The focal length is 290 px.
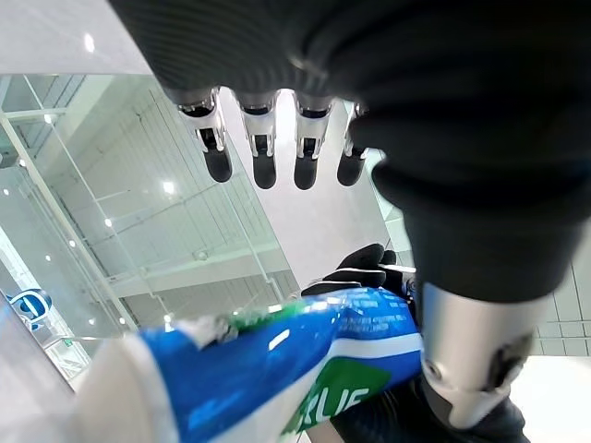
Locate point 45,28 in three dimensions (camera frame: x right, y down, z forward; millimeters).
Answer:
(-447, -365, 499)

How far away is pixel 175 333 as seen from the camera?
0.300 ft

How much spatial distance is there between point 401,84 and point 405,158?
0.015 meters

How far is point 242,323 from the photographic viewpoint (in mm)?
103

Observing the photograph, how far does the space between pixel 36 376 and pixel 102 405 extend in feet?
1.549

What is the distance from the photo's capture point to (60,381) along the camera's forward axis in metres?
0.422

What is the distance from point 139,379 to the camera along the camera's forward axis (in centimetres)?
7.9

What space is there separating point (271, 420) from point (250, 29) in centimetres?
10.9

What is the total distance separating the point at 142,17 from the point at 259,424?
112 millimetres

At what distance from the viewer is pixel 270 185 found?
0.181m

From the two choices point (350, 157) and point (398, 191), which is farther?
point (350, 157)

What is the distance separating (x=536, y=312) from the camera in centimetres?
7.6

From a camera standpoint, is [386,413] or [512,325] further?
[386,413]

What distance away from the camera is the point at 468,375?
0.291ft

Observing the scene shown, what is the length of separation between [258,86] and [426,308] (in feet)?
0.257

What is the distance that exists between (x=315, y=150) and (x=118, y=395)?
14.9cm

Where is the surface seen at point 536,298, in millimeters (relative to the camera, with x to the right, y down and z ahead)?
(57, 15, 72)

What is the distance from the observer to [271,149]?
184 millimetres

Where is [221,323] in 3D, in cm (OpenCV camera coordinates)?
(-2.8, 3.0, 10.0)

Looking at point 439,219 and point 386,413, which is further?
point 386,413

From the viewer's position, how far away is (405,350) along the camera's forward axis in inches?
5.54

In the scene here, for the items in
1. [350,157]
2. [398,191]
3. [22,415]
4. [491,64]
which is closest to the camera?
[491,64]

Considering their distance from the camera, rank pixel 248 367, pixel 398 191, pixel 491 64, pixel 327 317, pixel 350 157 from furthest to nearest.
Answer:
pixel 350 157, pixel 327 317, pixel 248 367, pixel 398 191, pixel 491 64
